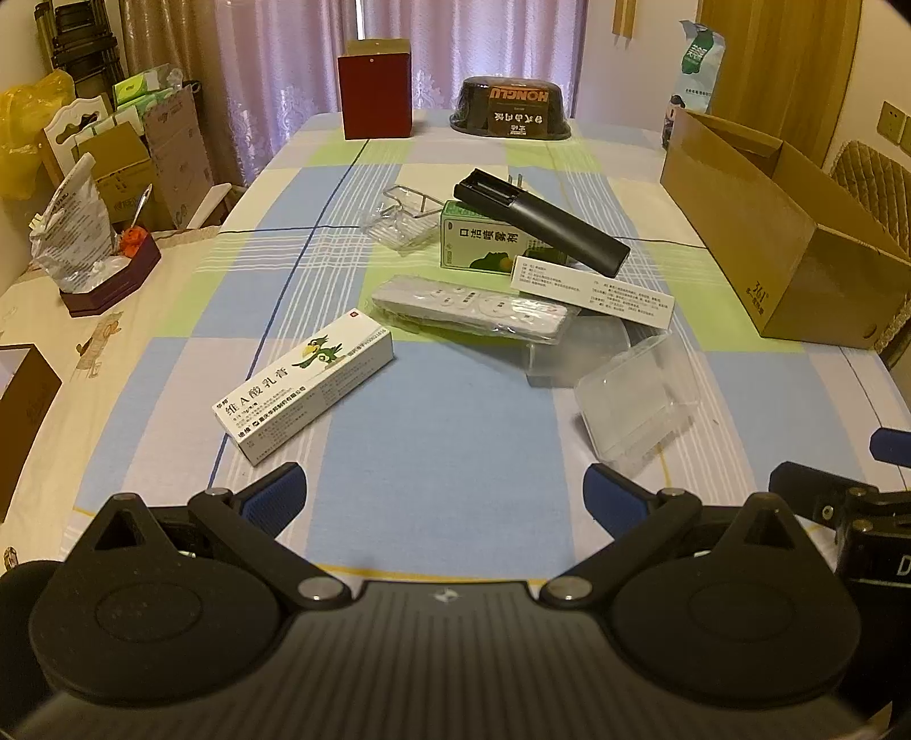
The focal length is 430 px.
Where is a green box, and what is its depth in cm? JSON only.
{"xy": [484, 245], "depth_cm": 35.6}
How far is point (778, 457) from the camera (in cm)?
24.2
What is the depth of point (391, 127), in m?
0.596
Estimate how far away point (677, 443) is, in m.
0.256
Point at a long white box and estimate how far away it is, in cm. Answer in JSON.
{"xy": [593, 291], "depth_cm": 28.2}
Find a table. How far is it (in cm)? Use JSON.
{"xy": [433, 433], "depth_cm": 26.3}
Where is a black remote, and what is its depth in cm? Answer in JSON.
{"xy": [541, 225], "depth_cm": 31.9}
